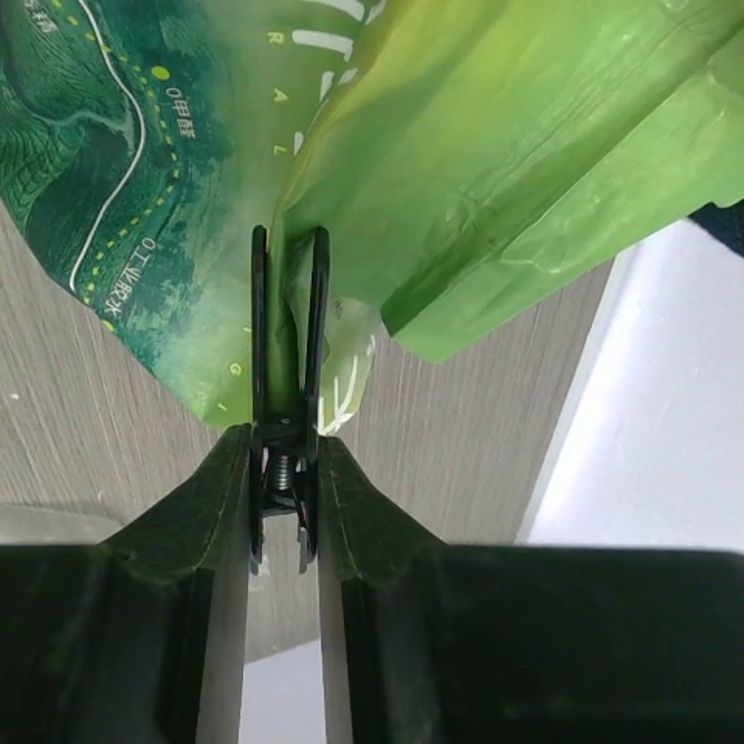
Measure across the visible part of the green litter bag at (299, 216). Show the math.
Actual size ≈ 19.4 cm
Edge pixels: (13, 216), (681, 216)
Apparent size = 681 − 13 = 668 px
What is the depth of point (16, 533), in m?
0.379
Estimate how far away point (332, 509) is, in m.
0.093
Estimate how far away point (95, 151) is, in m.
0.179
